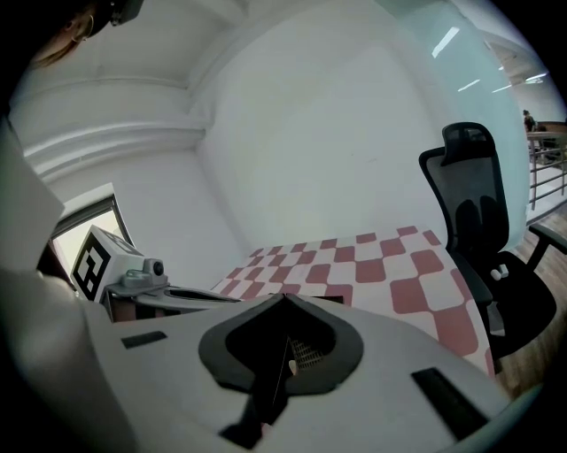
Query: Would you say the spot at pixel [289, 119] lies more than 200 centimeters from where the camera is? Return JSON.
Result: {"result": false}
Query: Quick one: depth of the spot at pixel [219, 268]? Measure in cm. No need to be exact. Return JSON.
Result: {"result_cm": 140}
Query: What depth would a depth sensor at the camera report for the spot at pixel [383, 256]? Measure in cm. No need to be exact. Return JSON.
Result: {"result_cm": 31}
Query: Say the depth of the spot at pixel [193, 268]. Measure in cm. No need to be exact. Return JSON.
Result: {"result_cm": 117}
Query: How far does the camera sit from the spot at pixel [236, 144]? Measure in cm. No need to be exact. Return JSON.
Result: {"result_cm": 112}
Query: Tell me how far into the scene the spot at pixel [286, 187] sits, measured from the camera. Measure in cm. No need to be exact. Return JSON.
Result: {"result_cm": 110}
